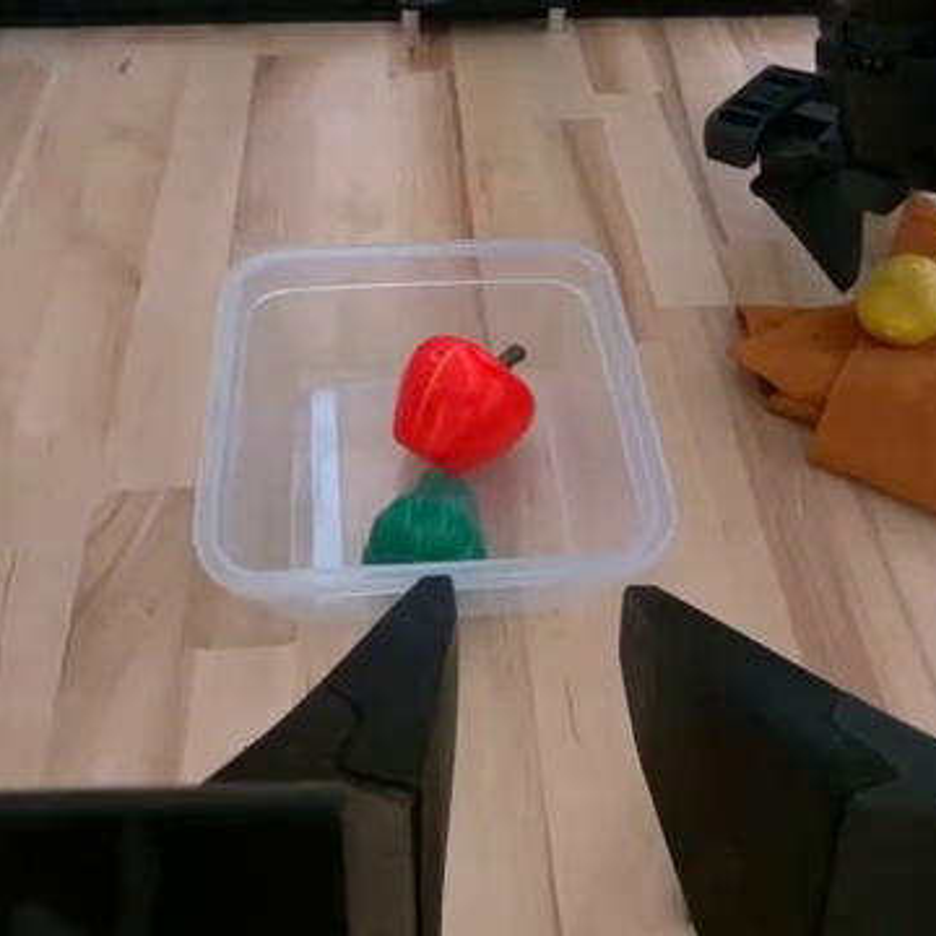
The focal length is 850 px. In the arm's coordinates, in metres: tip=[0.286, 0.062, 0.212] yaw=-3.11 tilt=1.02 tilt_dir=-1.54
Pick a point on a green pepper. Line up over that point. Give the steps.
Green pepper: at (422, 531)
Going straight down, the gripper lands at: (487, 931)
Offset right in the picture ≈ -0.022 m
Offset up in the picture ≈ 0.126 m
Picture right, in the arm's axes = (cos(yaw), sin(yaw)) = (cos(-3.11), sin(-3.11)) = (-1.000, -0.032)
Picture up, in the arm's axes = (-sin(yaw), cos(yaw)) = (0.032, -1.000)
Move = offset right * picture right + offset up * picture up = -0.022 * (-1.000, -0.032) + 0.126 * (0.032, -1.000) = (0.026, -0.125) m
Target = tip + move = (0.286, 0.062) + (0.026, -0.125) = (0.312, -0.063) m
Distance to move = sqrt(0.026^2 + (-0.125)^2) = 0.128 m
Lined up already (within 0.02 m)? 0.128 >= 0.02, so no
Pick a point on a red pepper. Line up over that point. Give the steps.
Red pepper: at (464, 393)
Going straight down, the gripper lands at: (487, 931)
Offset right in the picture ≈ -0.006 m
Offset up in the picture ≈ 0.191 m
Picture right, in the arm's axes = (cos(yaw), sin(yaw)) = (cos(-3.11), sin(-3.11)) = (-1.000, -0.032)
Picture up, in the arm's axes = (-sin(yaw), cos(yaw)) = (0.032, -1.000)
Move = offset right * picture right + offset up * picture up = -0.006 * (-1.000, -0.032) + 0.191 * (0.032, -1.000) = (0.012, -0.191) m
Target = tip + move = (0.286, 0.062) + (0.012, -0.191) = (0.298, -0.129) m
Distance to move = sqrt(0.012^2 + (-0.191)^2) = 0.191 m
Lined up already (within 0.02 m)? 0.191 >= 0.02, so no
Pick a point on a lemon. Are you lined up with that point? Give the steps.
Lemon: at (903, 297)
Going straight down, the gripper lands at: (487, 931)
Offset right in the picture ≈ 0.211 m
Offset up in the picture ≈ 0.269 m
Picture right, in the arm's axes = (cos(yaw), sin(yaw)) = (cos(-3.11), sin(-3.11)) = (-1.000, -0.032)
Picture up, in the arm's axes = (-sin(yaw), cos(yaw)) = (0.032, -1.000)
Move = offset right * picture right + offset up * picture up = 0.211 * (-1.000, -0.032) + 0.269 * (0.032, -1.000) = (-0.202, -0.276) m
Target = tip + move = (0.286, 0.062) + (-0.202, -0.276) = (0.084, -0.214) m
Distance to move = sqrt((-0.202)^2 + (-0.276)^2) = 0.342 m
Lined up (within 0.02 m)? 0.342 >= 0.02, so no
